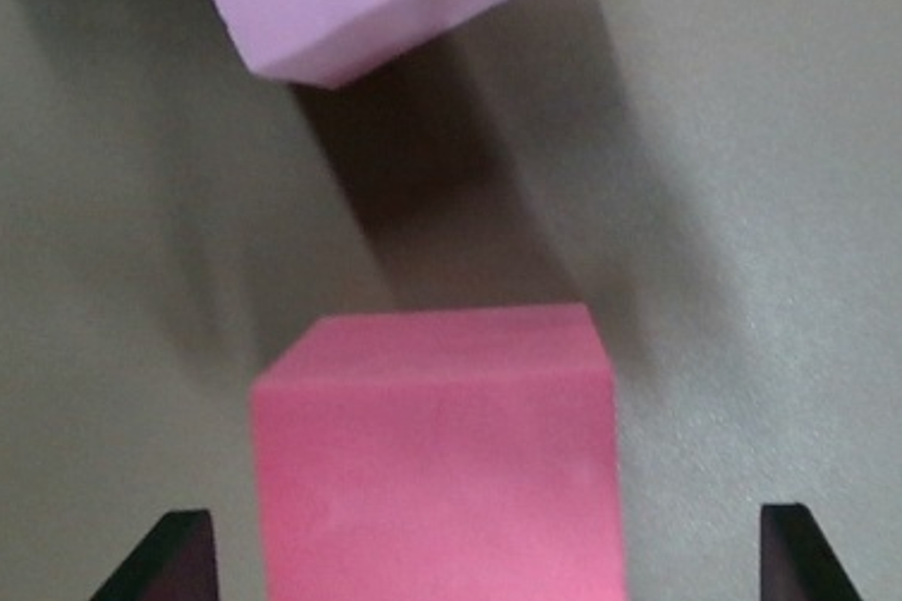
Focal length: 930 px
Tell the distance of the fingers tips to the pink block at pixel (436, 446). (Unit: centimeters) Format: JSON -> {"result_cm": 2.5}
